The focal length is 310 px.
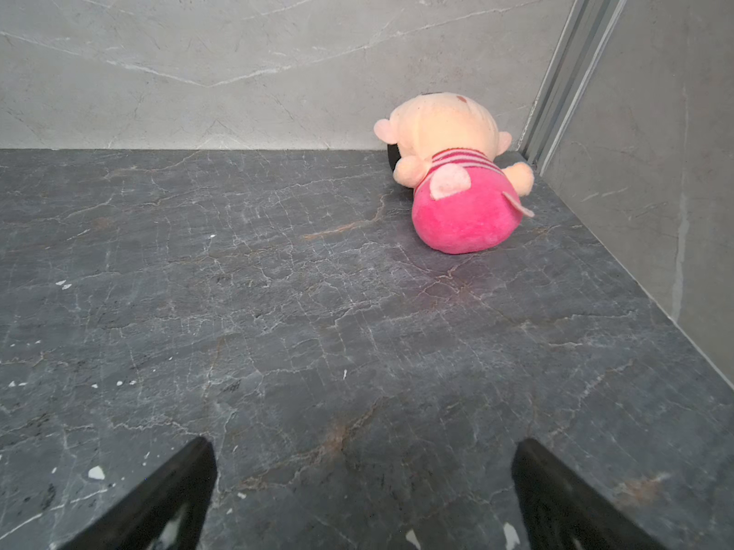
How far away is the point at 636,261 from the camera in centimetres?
32.4

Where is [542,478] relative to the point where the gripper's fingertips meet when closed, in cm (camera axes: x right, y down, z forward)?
(4.4, -0.1, -1.5)

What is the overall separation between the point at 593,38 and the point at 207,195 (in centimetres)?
46.9

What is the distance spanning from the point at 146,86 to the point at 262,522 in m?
0.44

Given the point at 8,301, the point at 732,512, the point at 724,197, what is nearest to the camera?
the point at 732,512

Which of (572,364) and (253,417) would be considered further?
(572,364)

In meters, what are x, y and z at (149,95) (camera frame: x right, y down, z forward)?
(-0.260, -0.200, 0.371)

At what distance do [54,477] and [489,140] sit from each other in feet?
1.22

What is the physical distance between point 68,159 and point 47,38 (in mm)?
115

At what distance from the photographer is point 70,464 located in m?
0.16

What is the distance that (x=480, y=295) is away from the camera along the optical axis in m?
0.25

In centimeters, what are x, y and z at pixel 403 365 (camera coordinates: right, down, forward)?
(2.4, 5.6, 20.4)

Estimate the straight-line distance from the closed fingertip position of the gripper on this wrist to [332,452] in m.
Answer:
0.09

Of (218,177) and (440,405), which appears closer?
(440,405)

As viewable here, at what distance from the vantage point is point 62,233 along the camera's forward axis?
272 millimetres

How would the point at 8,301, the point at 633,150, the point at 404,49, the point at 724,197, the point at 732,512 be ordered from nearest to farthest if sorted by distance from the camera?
the point at 732,512 → the point at 8,301 → the point at 724,197 → the point at 633,150 → the point at 404,49

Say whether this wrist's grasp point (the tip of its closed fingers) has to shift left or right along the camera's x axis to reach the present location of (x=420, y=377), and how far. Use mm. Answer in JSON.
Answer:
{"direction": "right", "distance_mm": 33}

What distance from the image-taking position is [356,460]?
167 mm

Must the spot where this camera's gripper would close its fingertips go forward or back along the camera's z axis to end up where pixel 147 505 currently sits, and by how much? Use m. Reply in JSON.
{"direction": "back", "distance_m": 0.027}

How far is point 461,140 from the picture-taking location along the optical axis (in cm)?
27.5

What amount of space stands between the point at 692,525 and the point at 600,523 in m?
0.17

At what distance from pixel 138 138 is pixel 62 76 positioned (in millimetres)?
84

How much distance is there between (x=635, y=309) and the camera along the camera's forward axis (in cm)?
24.5

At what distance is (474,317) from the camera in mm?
232

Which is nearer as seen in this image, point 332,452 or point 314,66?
point 332,452

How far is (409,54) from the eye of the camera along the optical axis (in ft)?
1.23

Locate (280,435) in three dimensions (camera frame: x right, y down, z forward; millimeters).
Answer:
(-48, 84, 173)
